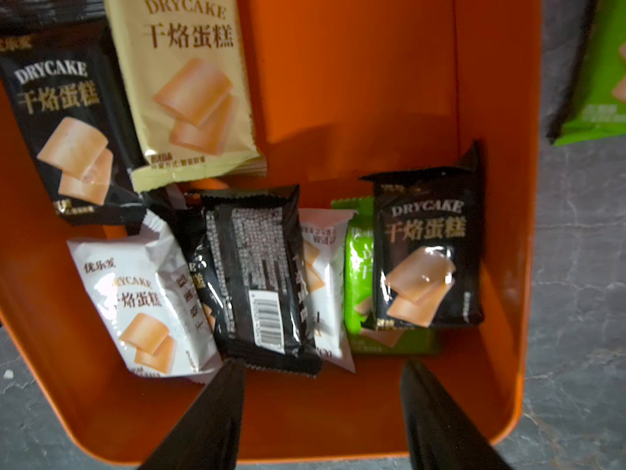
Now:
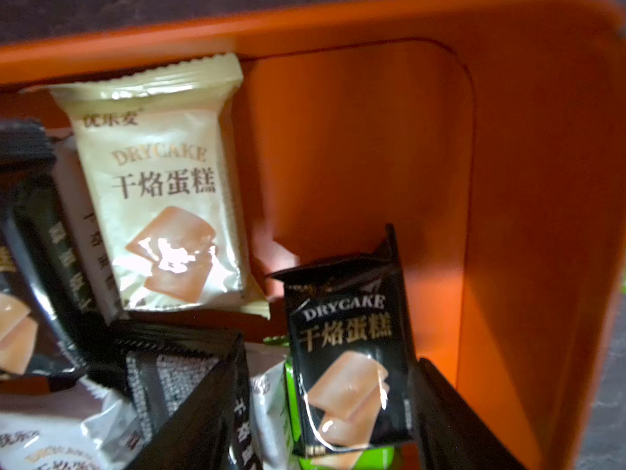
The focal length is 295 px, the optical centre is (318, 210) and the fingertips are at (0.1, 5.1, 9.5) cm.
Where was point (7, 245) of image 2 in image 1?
[94, 79]
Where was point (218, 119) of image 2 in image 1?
out of view
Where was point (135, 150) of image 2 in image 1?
[165, 1]
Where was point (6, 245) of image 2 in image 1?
[93, 79]
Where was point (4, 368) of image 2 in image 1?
[90, 200]
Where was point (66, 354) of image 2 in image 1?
[133, 188]
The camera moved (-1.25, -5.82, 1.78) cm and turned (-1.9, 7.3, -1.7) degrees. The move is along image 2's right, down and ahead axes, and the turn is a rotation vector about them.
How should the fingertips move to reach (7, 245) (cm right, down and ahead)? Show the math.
In image 1: (94, 79)
Lens distortion: small
With the camera's turn undone = (94, 79) rotated by (1.9, -7.3, 1.7) degrees = (28, 43)
Disparity in y = 43 - 245 = -202 px
Pixels from centre = 43 - 210 = -167 px
Depth = (focal length * move down - pixels from centre * move ahead) / disparity = (295 * (-5.82) - (-167) * 1.78) / (-202) = (-1716.9 - (-297.26)) / (-202) = -1419.64 / (-202) = 7.0 cm
Right of the camera = (x - centre x) * depth / focal length = (7 - 318) * 7.0 / 295 = -7.4 cm
Down from the camera = (y - centre y) * depth / focal length = (245 - 210) * 7.0 / 295 = 0.8 cm
From the fingertips = (right, down, depth) - fingertips = (-7.4, 0.8, 7.0) - (0.1, 5.1, 9.5) = (-7.5, -4.3, -2.5) cm
Between the fingers? no
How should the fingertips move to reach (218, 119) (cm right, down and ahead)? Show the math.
In image 1: out of view, so can't triangulate
Depth ≈ 8.4 cm
Right of the camera ≈ -2.9 cm
Down from the camera ≈ -2.4 cm
From the fingertips = (right, down, depth) - fingertips = (-2.9, -2.4, 8.4) - (0.1, 5.1, 9.5) = (-3.0, -7.5, -1.1) cm
Between the fingers? no
